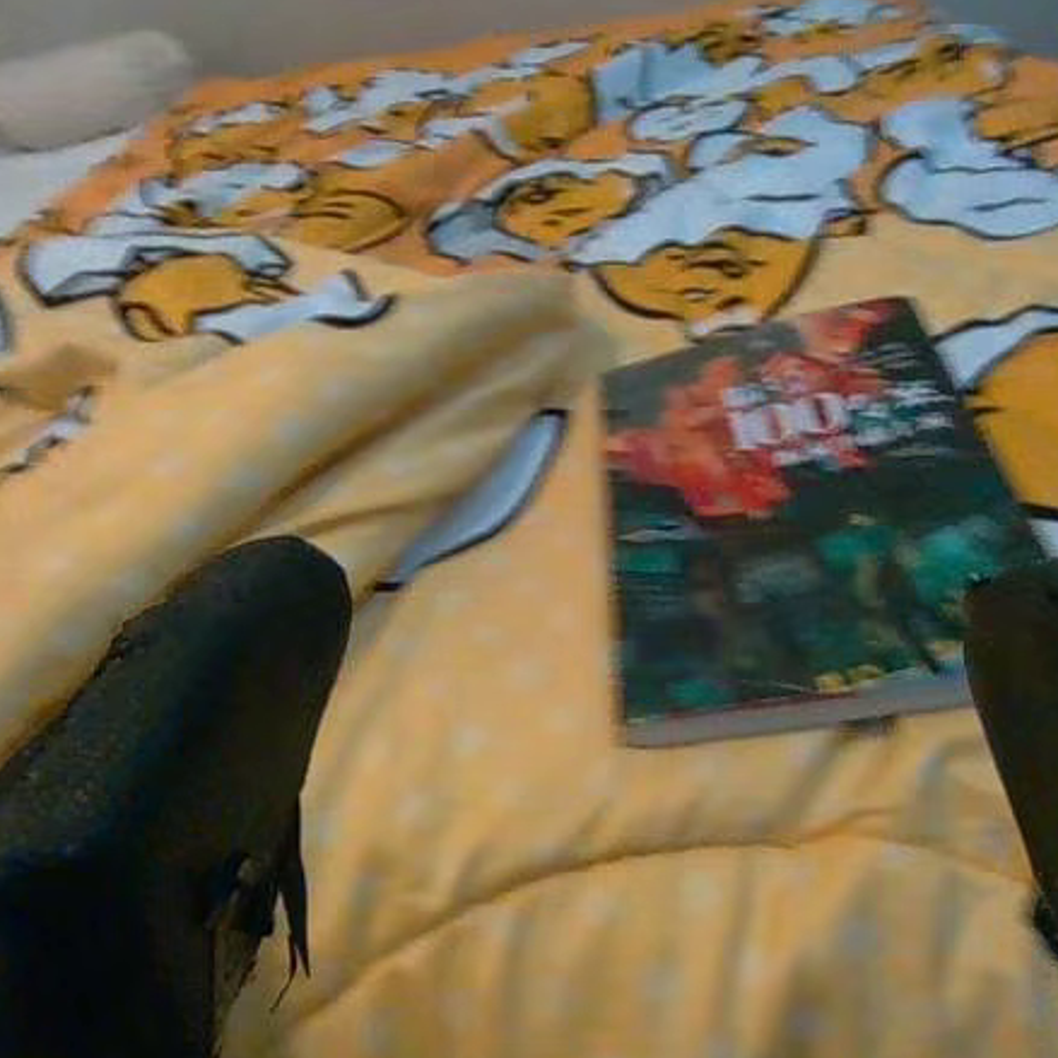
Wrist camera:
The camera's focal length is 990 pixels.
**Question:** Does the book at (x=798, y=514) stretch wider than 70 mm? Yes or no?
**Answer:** yes

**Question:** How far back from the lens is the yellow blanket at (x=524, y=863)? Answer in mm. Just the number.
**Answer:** 296

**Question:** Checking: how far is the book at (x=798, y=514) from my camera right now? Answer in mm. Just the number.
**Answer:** 353

